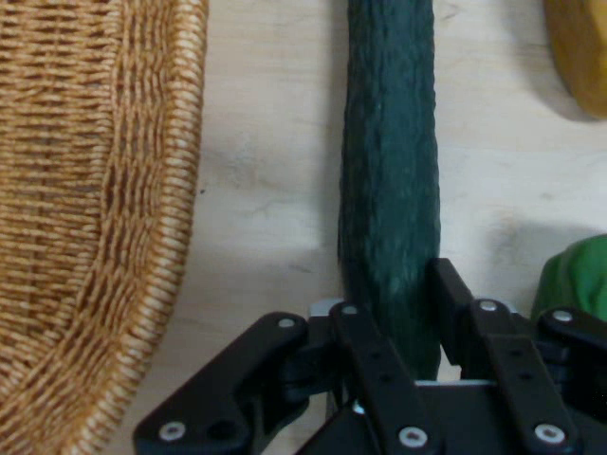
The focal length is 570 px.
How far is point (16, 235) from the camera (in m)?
0.216
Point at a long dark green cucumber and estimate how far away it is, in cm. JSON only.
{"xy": [389, 142], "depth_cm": 19.3}
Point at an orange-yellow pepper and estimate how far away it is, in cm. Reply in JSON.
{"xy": [579, 46], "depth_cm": 20.9}
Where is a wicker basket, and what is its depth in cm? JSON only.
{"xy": [85, 189], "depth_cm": 22.0}
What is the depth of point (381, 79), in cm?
19.9
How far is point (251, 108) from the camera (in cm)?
22.5
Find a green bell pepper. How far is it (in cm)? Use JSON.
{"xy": [573, 275], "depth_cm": 17.8}
